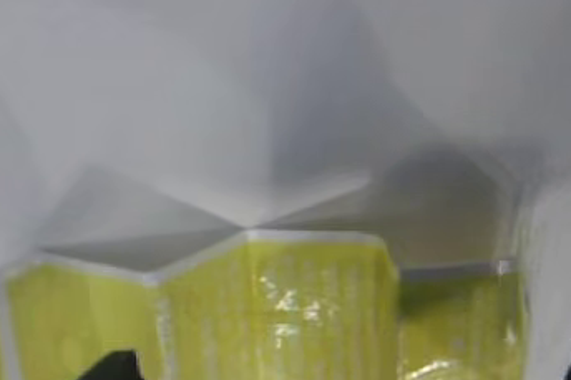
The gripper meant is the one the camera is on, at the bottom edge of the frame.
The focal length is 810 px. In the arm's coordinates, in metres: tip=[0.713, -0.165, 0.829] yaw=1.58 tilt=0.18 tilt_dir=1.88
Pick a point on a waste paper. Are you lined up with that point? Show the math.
Waste paper: at (258, 326)
Where the gripper would land: (324, 287)
Gap right in the picture ≈ -0.012 m
Gap up in the picture ≈ -0.009 m
Picture right, in the arm's axes = (cos(yaw), sin(yaw)) = (cos(1.58), sin(1.58)) = (-0.009, 1.000)
Picture up, in the arm's axes = (-sin(yaw), cos(yaw)) = (-1.000, -0.009)
Move = gap right * picture right + gap up * picture up = -0.012 * (-0.009, 1.000) + (-0.009) * (-1.000, -0.009) = (0.009, -0.012) m
Goal = tip + move = (0.713, -0.165) + (0.009, -0.012) = (0.722, -0.177) m
Distance to move = sqrt(0.009^2 + (-0.012)^2) = 0.015 m
Lined up (within 0.02 m)? 0.015 < 0.02, so yes
